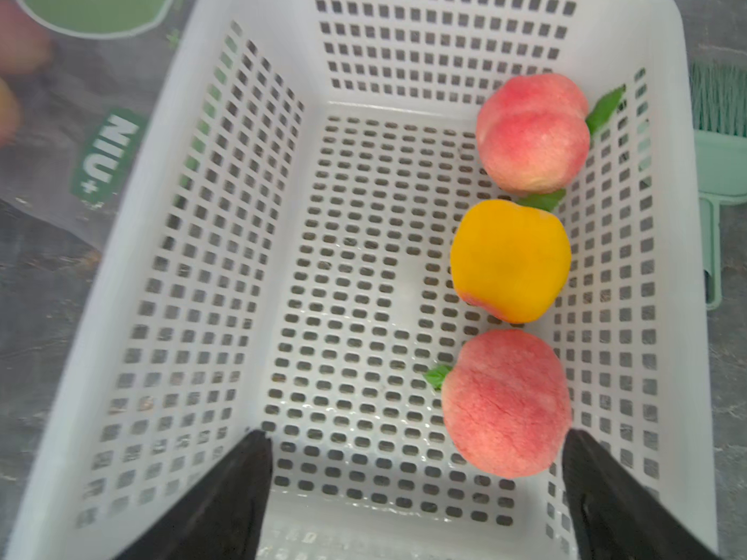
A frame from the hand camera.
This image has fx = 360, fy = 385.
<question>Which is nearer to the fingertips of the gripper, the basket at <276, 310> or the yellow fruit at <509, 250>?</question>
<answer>the yellow fruit</answer>
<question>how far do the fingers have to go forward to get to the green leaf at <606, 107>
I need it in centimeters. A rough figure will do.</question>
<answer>~17 cm</answer>
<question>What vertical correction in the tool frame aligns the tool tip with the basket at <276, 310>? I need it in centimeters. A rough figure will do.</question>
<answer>down by 7 cm</answer>
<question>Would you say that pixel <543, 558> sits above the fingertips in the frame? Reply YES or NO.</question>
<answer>NO</answer>
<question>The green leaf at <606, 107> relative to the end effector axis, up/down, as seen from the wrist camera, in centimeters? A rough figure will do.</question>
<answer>up by 6 cm</answer>
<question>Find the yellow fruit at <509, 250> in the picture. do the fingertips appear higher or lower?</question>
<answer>lower</answer>
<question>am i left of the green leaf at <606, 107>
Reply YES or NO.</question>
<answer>YES</answer>
